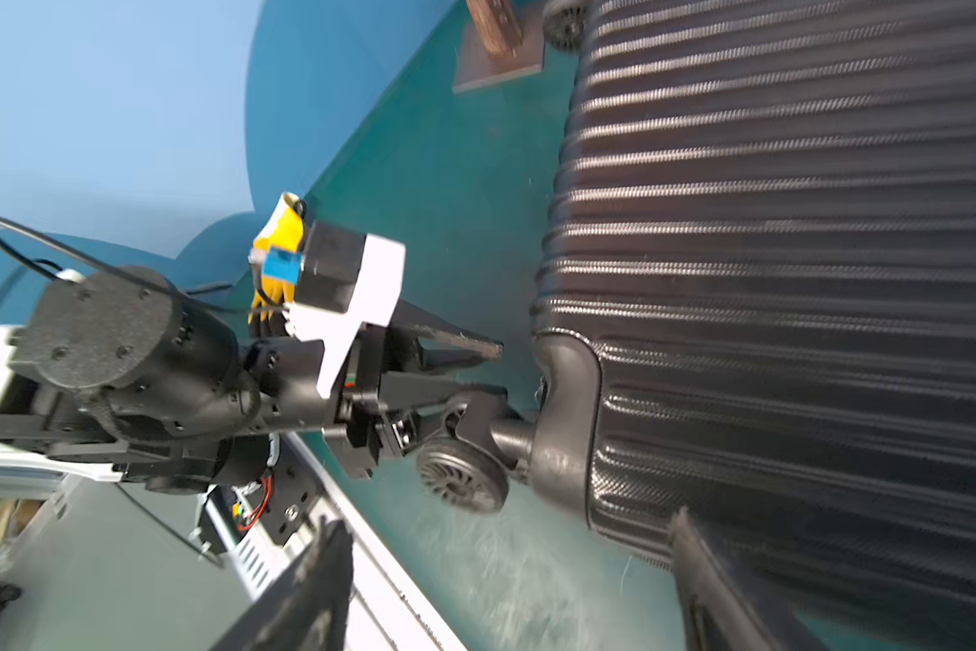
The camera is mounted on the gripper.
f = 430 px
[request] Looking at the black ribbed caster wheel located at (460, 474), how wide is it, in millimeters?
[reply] Maybe 52 mm.
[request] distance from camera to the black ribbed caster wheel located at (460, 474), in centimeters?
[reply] I'd say 22.8 cm.
